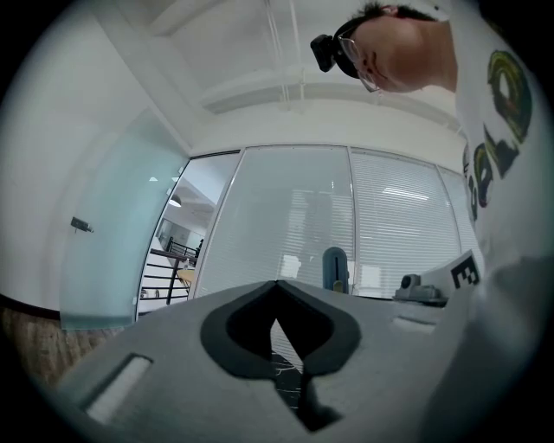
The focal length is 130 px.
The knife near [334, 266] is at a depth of 0.14 meters.
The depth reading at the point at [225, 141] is 1.50 meters.
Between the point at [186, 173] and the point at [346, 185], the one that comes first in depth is the point at [346, 185].
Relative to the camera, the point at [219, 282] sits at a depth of 0.86 meters.
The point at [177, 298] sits 1.78 meters from the camera.
